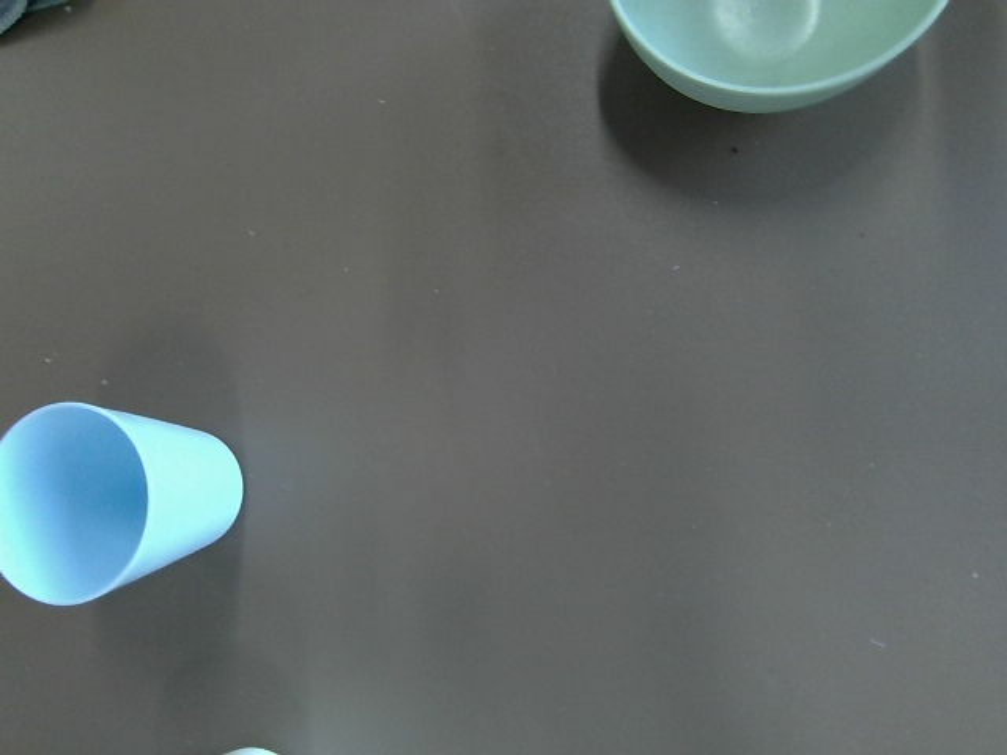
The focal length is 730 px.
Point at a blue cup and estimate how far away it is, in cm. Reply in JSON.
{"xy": [110, 494], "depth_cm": 34.1}
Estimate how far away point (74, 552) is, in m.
0.309
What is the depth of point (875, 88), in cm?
31.3
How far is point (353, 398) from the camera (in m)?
0.346
